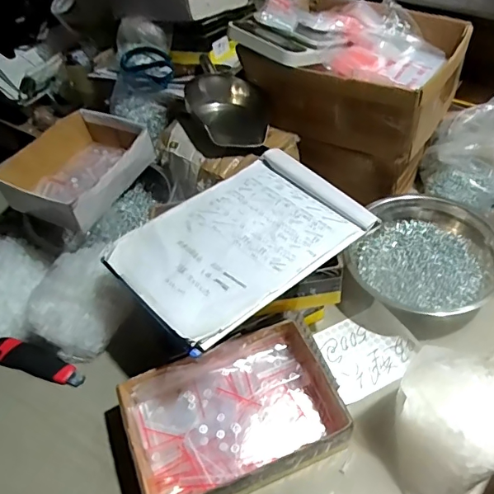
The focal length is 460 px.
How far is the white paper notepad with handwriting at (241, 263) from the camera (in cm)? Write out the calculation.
Opposite edges: (145, 307), (322, 178)
True span ≈ 29.0 cm
Apparent span = √((322 - 145)² + (307 - 178)²) = 219 px
Depth = focal length × true span / apparent span = 460 × 29.0 / 219 = 60.9 cm
